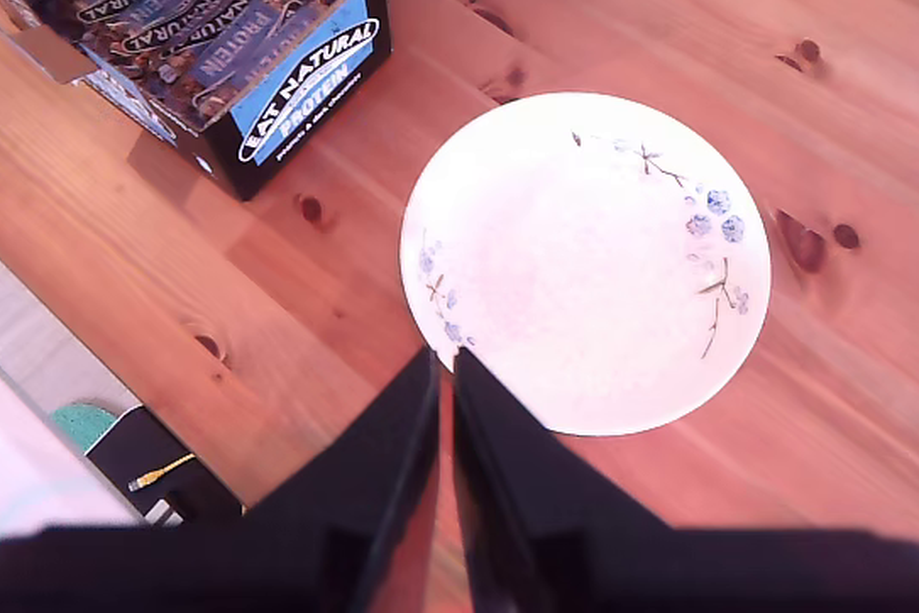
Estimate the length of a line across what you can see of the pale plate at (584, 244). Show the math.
Physical size ≈ 19.5 cm
Edges: (428, 163), (747, 355)
Size in pixels = √((747 − 428)² + (355 − 163)²) = 372 px
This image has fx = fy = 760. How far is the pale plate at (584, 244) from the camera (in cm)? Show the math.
Depth = focal length × physical size / size in pixels = 760 × 19.5 / 372 = 39.8 cm
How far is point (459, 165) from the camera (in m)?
0.44
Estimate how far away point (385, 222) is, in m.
0.46
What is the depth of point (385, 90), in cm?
49.7
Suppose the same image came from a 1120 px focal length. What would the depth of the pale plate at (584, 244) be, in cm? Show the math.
Depth = focal length × physical size / size in pixels = 1120 × 19.5 / 372 = 58.7 cm
